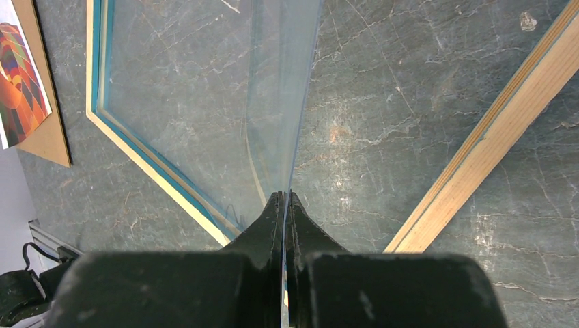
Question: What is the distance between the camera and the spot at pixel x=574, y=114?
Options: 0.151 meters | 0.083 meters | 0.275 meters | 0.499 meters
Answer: 0.151 meters

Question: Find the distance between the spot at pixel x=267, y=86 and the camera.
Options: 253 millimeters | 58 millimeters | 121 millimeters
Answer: 253 millimeters

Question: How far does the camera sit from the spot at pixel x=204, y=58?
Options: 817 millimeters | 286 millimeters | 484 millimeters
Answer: 286 millimeters

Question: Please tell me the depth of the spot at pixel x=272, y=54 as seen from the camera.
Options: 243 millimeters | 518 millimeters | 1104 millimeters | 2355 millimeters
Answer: 243 millimeters

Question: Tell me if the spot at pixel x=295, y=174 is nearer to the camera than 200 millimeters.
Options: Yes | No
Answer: No

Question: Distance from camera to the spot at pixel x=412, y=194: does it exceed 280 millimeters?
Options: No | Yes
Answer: No

